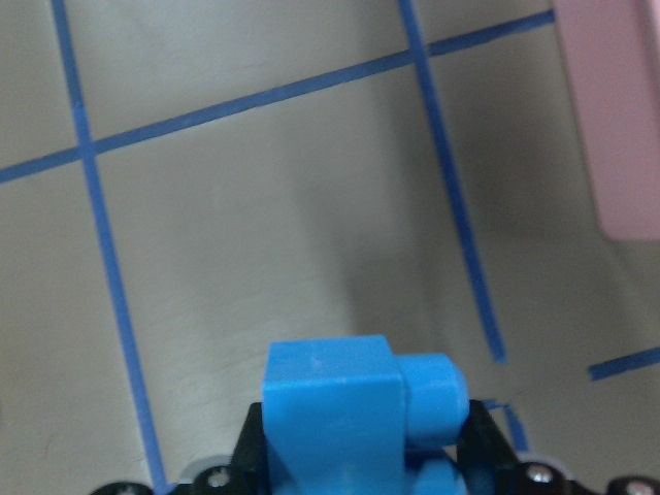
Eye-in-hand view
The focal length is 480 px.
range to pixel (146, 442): 0.33 m.
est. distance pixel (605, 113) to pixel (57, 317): 0.40 m.
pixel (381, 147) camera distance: 0.34 m.
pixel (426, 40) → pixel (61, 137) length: 0.27 m.
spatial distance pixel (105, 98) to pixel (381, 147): 0.20 m.
